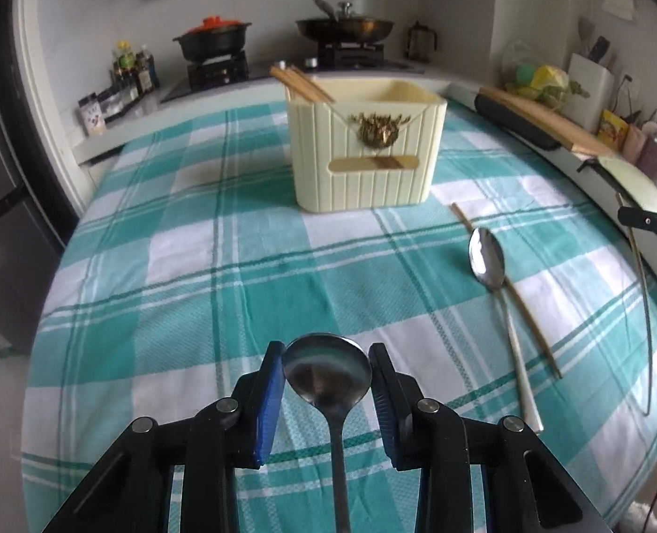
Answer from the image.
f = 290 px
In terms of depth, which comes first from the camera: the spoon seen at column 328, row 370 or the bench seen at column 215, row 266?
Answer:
The spoon.
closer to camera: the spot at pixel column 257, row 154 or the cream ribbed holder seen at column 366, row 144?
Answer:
The cream ribbed holder seen at column 366, row 144.
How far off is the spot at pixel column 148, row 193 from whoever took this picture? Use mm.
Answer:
Around 372 mm.
